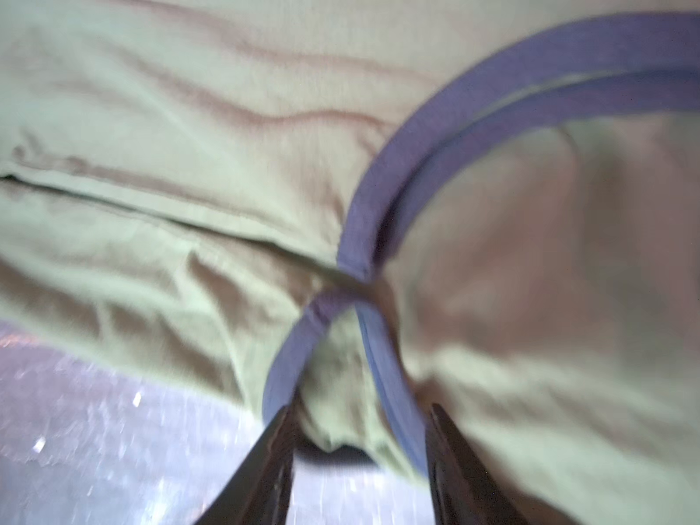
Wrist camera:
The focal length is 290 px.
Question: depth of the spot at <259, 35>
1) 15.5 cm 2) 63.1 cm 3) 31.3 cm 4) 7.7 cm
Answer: 1)

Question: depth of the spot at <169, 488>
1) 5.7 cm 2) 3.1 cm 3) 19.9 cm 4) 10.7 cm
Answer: 3)

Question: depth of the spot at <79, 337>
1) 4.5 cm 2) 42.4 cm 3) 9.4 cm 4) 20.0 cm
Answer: 4)

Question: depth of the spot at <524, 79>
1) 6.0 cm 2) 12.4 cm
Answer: 2)

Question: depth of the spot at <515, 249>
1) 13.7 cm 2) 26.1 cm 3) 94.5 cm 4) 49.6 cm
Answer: 1)

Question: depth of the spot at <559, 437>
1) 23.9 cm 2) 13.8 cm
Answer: 2)

